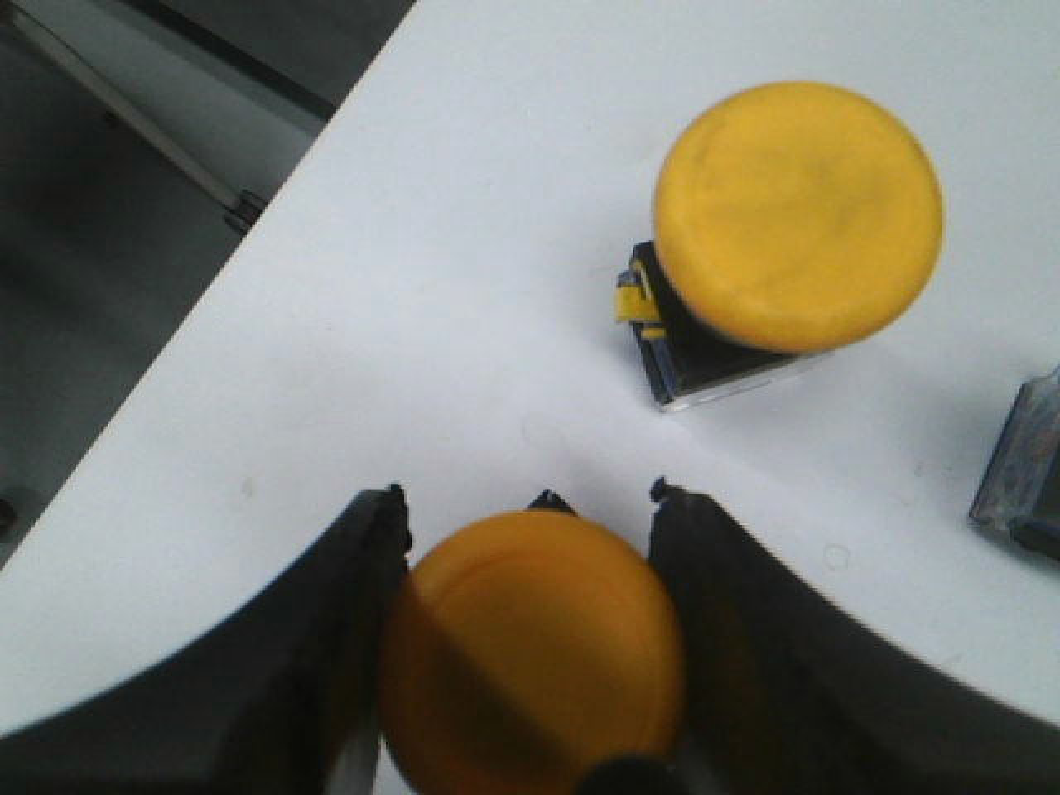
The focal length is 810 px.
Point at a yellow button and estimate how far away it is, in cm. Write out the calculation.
Location: (800, 199)
Edges: (655, 217), (941, 217)
Apparent span = 941 - 655 = 286 px
True span ~ 3.7 cm
Distance from the camera = focal length * true span / apparent span = 810 * 3.7 / 286 = 10.5 cm
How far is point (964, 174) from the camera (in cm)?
18.7
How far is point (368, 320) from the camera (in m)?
0.18
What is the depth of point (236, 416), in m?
0.18
